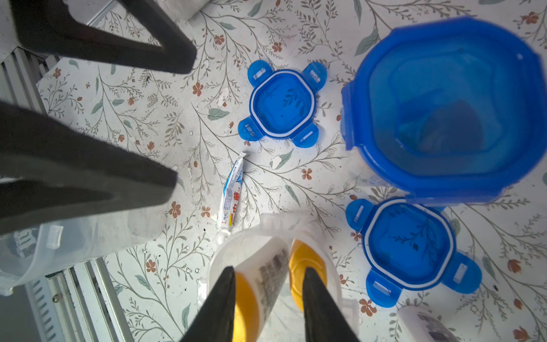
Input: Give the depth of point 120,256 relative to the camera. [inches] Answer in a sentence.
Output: From the viewpoint of this photo, point 120,256 is 11.8 inches away.
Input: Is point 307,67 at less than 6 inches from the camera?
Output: No
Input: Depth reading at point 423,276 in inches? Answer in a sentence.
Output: The picture puts point 423,276 at a depth of 8.7 inches.
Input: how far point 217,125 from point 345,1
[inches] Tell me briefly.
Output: Straight-line distance, point 217,125 to point 345,1: 9.0 inches.
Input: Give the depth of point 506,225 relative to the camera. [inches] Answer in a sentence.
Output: The picture puts point 506,225 at a depth of 8.4 inches.
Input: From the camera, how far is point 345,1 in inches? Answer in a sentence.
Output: The range from the camera to point 345,1 is 10.5 inches.
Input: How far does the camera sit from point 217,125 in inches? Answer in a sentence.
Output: The estimated depth of point 217,125 from the camera is 11.3 inches.
